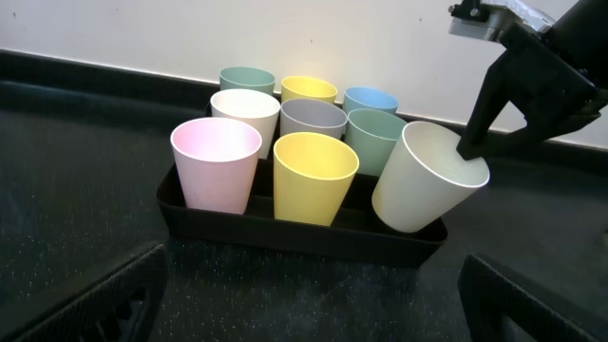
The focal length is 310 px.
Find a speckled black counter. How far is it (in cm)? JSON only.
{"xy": [77, 191], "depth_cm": 31.7}
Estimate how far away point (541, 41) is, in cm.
19.4
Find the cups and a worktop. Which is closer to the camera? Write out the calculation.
Cups: pixel (315, 179), depth ≈ 24.7 cm
Worktop: pixel (77, 142), depth ≈ 38.7 cm
Comparison: 24.7 < 38.7
Closer to the camera: cups
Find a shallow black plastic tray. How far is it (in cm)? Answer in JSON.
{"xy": [286, 236], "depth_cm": 27.6}
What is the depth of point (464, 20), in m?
0.239
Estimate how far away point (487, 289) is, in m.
0.083
